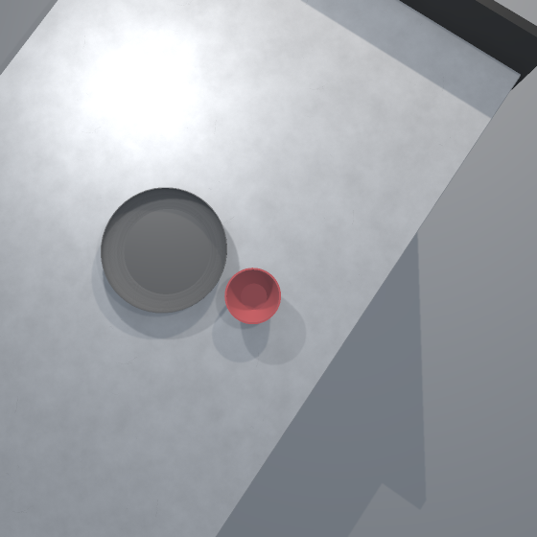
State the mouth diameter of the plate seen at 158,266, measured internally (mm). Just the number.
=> 259
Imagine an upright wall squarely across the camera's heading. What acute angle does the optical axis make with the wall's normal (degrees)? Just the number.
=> 84
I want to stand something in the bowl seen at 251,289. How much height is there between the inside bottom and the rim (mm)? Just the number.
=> 40
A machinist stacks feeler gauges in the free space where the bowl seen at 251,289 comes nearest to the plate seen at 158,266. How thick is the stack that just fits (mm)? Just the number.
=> 23
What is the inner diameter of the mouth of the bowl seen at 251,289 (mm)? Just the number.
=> 106
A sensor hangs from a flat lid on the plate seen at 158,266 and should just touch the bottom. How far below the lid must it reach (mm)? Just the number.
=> 28
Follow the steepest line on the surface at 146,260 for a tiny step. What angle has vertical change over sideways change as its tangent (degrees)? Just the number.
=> 0
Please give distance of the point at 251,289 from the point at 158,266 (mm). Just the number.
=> 204
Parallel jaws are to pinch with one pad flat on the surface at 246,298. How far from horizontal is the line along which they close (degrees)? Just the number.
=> 89
